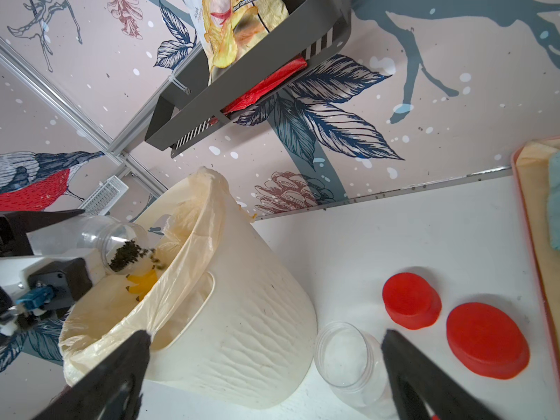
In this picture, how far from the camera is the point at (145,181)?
roughly 32.5 inches
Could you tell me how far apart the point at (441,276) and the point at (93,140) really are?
roughly 38.1 inches
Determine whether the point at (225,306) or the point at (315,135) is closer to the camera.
the point at (225,306)
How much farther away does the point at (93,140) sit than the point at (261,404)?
roughly 14.0 inches
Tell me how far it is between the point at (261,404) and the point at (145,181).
roughly 29.7 inches
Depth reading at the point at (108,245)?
roughly 10.5 inches
